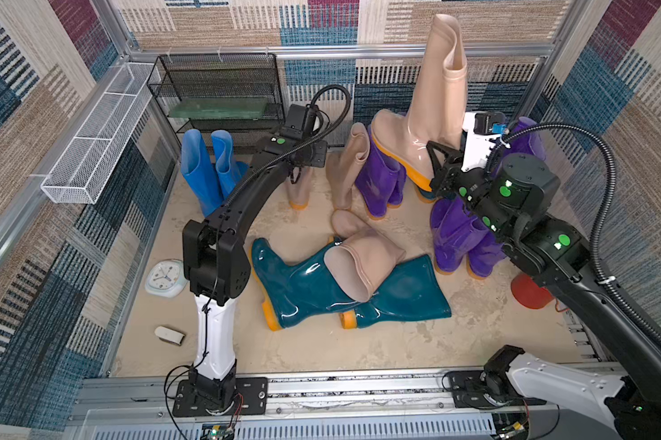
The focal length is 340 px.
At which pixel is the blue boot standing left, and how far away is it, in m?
(196, 166), 0.826 m
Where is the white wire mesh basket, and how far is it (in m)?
(79, 172), 0.719 m
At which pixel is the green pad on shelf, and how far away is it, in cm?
(186, 108), 99.7 cm
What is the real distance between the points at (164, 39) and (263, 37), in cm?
27.2
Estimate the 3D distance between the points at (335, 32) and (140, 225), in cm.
80.1
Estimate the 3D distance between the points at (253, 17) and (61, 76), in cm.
45.8
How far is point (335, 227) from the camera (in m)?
0.998
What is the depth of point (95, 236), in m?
0.827
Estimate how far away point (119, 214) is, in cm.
92.2
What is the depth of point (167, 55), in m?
0.932
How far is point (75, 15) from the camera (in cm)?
77.2
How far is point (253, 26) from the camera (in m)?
0.914
